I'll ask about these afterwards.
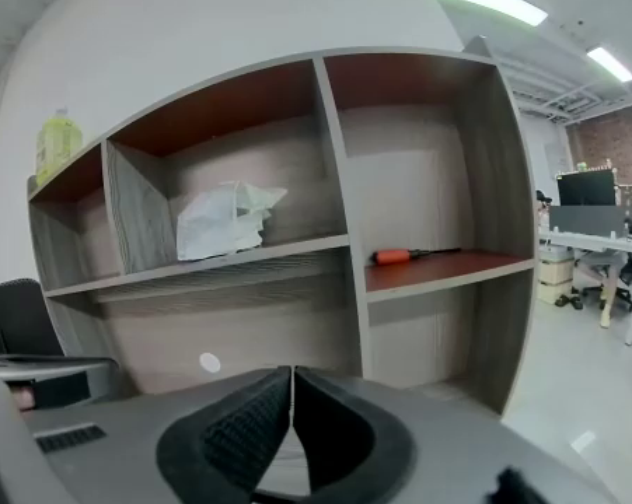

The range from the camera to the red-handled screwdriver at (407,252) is 33 cm.
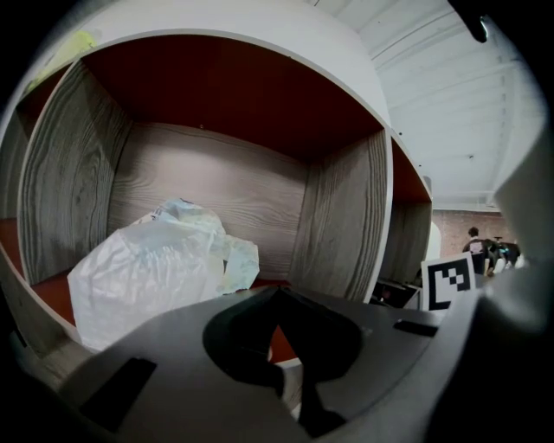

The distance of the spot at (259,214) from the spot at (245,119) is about 12 cm.
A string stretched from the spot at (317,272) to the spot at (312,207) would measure 9 cm.
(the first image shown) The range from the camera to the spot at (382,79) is 24 cm.
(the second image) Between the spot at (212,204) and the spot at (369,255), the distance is 18 cm.
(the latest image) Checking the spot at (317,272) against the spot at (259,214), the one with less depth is the spot at (317,272).
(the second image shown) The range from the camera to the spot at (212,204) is 16 cm.
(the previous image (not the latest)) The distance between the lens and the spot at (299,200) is 34 cm.
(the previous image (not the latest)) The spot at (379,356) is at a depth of 38 cm.
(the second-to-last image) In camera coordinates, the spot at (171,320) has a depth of 37 cm.
